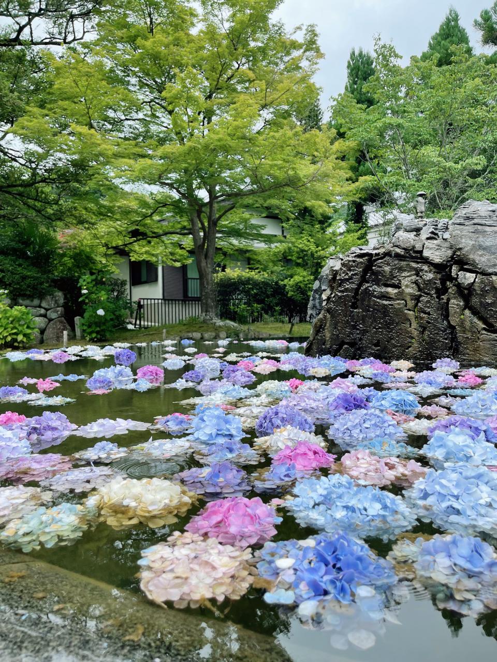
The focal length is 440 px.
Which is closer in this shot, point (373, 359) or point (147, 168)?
point (373, 359)

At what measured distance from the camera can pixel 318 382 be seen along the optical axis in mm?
3395

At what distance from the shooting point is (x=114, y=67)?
10977 mm

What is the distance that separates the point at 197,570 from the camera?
102 cm

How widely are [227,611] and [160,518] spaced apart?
468 millimetres

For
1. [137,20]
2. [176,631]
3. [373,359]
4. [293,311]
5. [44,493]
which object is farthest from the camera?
[293,311]

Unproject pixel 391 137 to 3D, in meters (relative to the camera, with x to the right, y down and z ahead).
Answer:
(4.07, -5.51, 12.41)

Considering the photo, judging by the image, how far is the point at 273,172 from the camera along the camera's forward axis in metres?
9.85

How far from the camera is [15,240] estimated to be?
10820mm

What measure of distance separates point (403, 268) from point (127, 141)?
25.8 ft

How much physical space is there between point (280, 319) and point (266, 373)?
10.8 metres

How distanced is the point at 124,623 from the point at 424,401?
8.13ft

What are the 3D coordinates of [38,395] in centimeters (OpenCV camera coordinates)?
(-160, 50, 332)

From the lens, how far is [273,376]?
4.28 metres

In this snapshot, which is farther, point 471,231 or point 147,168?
point 147,168

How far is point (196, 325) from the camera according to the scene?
11.5 metres

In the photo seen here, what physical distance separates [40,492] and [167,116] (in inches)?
437

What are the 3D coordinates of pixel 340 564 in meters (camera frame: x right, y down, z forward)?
(0.20, 0.52, 0.96)

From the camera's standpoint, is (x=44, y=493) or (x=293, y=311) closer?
(x=44, y=493)

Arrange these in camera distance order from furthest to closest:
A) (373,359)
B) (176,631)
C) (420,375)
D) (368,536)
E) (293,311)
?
(293,311) > (373,359) > (420,375) > (368,536) > (176,631)

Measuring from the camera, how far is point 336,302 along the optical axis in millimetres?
5367

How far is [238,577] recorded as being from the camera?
3.34 feet

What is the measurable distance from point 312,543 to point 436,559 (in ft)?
0.97
